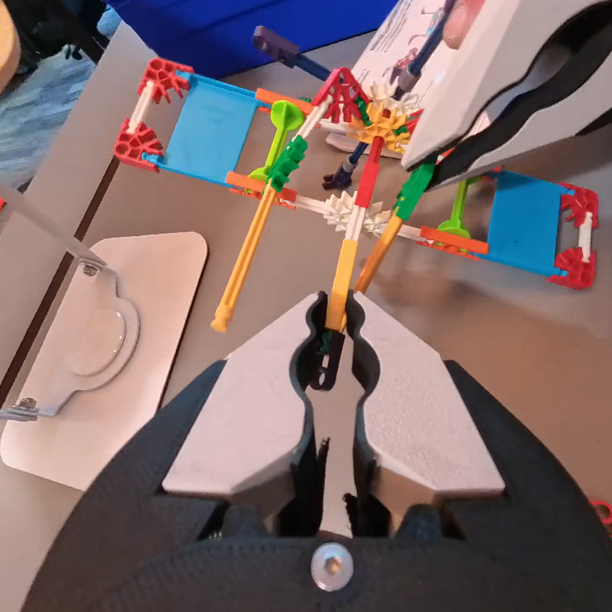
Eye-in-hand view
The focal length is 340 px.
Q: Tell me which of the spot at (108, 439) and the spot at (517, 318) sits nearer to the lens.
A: The spot at (517, 318).
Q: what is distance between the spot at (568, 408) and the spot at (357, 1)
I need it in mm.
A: Approximately 380 mm.
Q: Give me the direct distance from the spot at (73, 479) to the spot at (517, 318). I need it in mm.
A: Approximately 336 mm.
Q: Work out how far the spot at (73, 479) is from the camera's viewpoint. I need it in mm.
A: Approximately 271 mm.
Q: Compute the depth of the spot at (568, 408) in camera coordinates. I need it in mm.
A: Approximately 160 mm.
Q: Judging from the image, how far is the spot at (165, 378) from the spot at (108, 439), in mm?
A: Approximately 64 mm.
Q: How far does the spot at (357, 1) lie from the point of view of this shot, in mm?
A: Approximately 331 mm.
